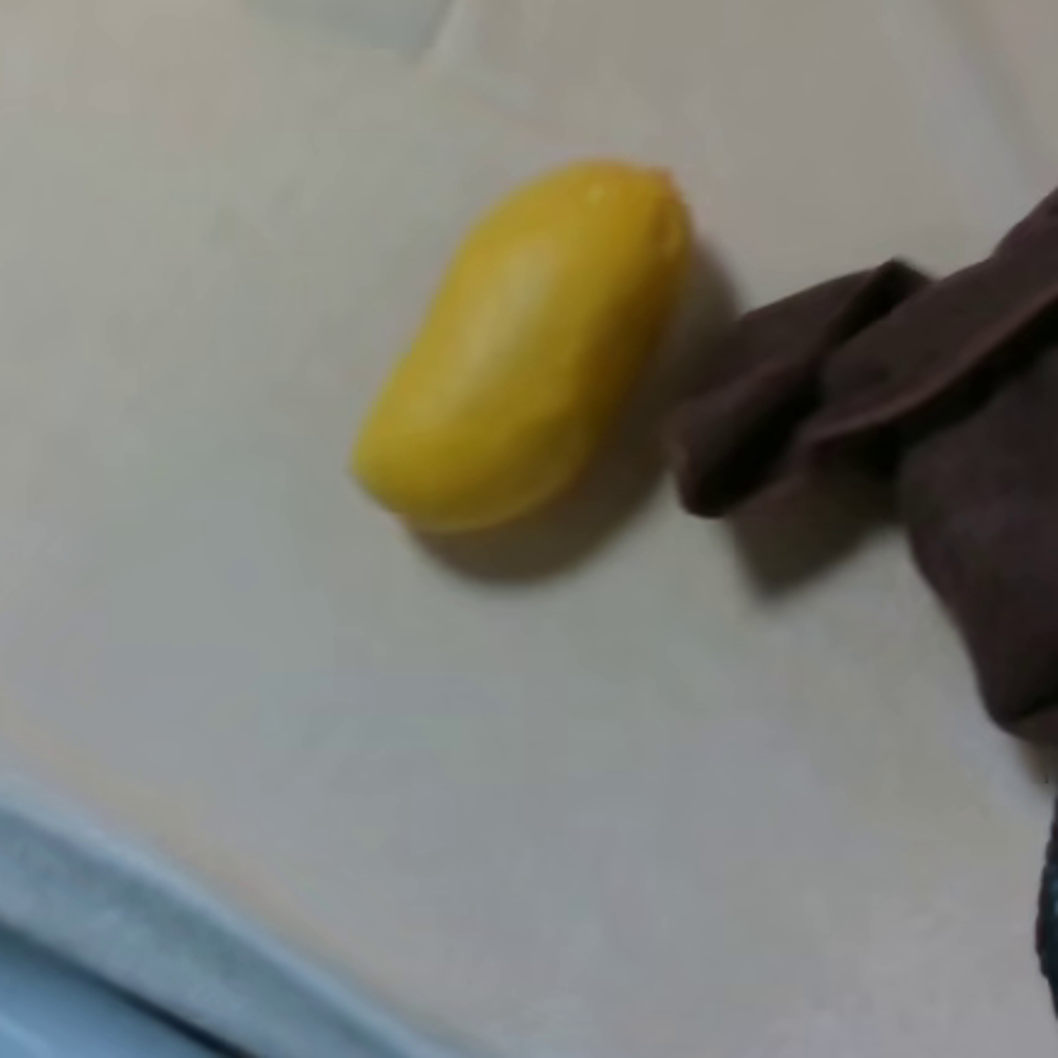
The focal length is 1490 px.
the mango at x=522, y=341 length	11.6cm
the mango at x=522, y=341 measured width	6.1cm
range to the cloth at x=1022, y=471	36.0cm
